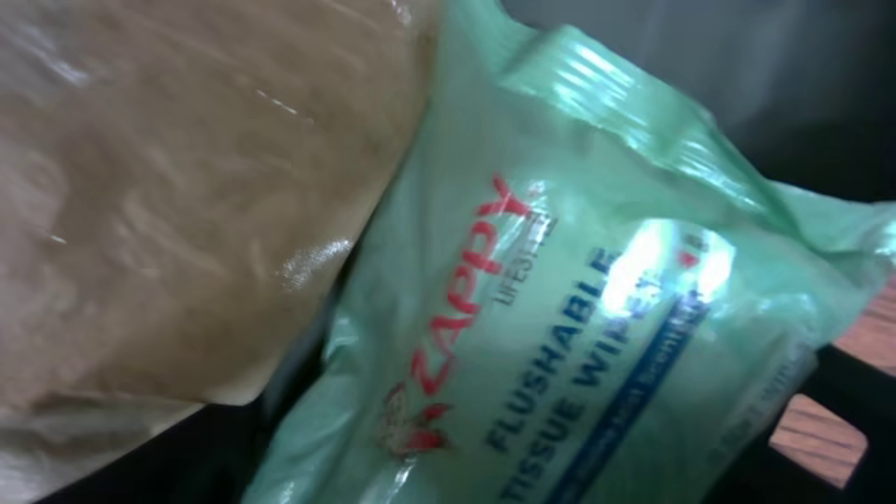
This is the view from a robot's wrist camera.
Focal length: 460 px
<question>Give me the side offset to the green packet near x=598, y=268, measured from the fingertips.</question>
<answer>Maybe 0.9 inches right.</answer>
